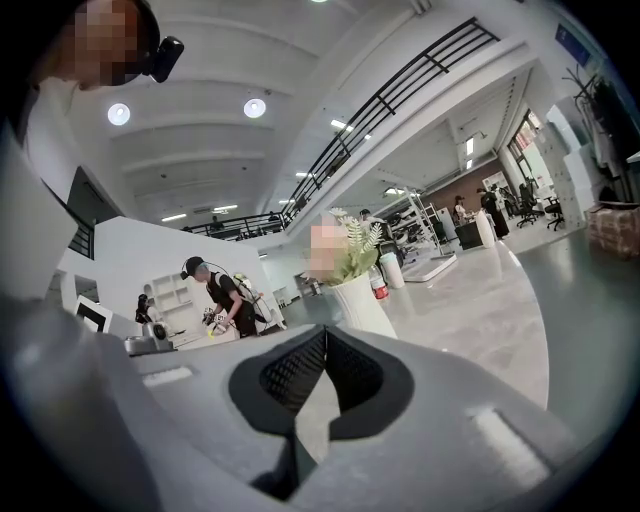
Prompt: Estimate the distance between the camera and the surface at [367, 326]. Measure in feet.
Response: 0.8 feet

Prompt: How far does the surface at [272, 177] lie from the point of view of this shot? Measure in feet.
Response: 19.9 feet

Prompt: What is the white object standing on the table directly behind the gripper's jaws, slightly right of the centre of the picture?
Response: It is a white vase holding greenery and pale flowers.

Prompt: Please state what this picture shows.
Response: The picture is a wide-angle view from a gripper with black textured jaws, facing a table in a bright, high-ceilinged indoor space where several people are present.

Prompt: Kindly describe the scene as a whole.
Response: The scene is a spacious white interior with a high ceiling, round and linear lights, and an upper level bordered by black railings. A gripper with dark jaws occupies the foreground, with a pale, glossy tabletop beyond it. Several people are visible around the room, including one in a dark cap and dark clothing leaning forward on the left, and office chairs stand in the background on the right.

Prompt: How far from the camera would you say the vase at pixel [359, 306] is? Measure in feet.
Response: 0.8 feet

